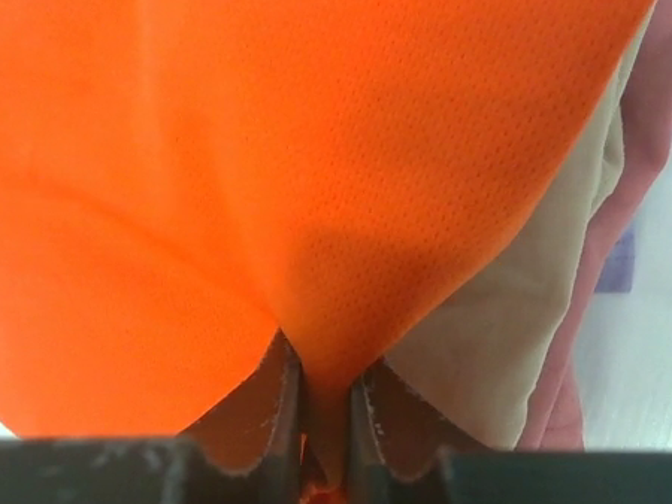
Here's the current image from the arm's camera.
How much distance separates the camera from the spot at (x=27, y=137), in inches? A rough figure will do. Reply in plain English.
From the lens, the spot at (x=27, y=137) is about 7 in away.
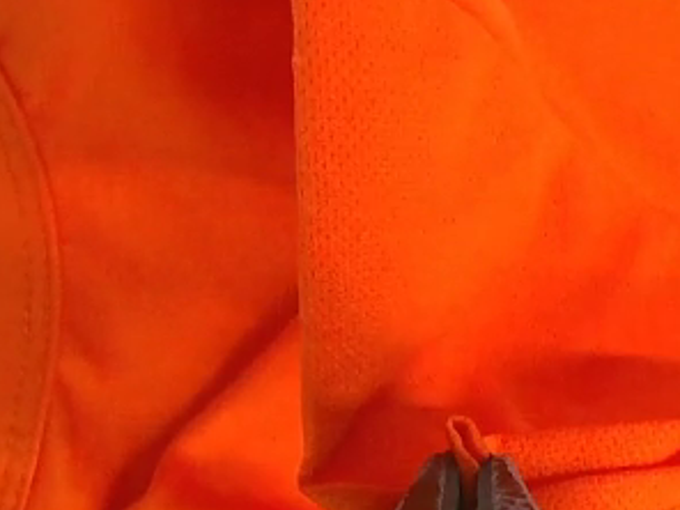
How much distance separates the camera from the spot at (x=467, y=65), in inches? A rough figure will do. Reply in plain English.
From the lens, the spot at (x=467, y=65) is about 7 in away.
